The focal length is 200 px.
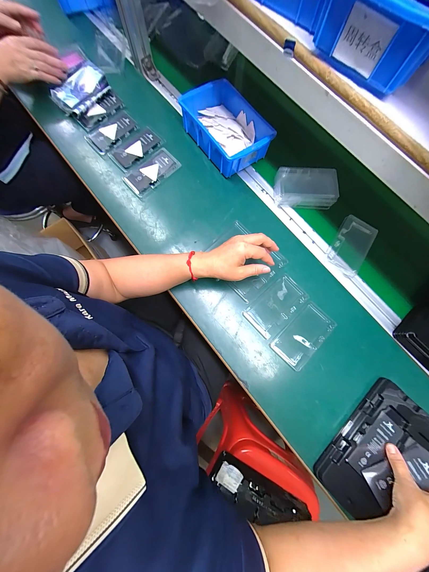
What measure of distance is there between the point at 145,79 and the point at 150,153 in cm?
25.5

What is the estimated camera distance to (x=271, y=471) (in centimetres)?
58.3

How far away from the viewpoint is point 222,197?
48.3cm

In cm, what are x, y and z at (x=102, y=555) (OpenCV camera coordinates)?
(-6.9, 16.5, 12.4)

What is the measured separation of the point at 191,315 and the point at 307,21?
463 millimetres

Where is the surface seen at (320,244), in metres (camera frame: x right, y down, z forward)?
(0.241, -0.093, 0.462)

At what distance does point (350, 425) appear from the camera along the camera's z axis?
0.372 meters

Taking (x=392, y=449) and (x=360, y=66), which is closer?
(x=360, y=66)

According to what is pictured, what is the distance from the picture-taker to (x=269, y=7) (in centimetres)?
28.3

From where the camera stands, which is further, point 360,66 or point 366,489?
point 366,489

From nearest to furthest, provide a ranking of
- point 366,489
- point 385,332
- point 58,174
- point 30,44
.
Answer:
1. point 366,489
2. point 385,332
3. point 30,44
4. point 58,174

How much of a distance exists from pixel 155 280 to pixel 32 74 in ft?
1.994

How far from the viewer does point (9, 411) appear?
113mm

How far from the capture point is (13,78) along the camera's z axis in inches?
19.54

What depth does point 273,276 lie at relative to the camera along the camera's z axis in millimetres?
431

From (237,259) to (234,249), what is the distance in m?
0.018

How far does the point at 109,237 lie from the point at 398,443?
4.471ft

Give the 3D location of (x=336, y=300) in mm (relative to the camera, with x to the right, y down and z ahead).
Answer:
(254, 31, 424)

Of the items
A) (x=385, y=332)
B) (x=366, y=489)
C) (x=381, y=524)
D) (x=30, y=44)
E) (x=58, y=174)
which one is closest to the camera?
(x=381, y=524)

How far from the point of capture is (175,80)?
587 mm

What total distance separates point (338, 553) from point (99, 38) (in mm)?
1226

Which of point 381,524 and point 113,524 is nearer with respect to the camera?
point 113,524

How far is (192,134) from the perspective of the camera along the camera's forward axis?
49.3 centimetres
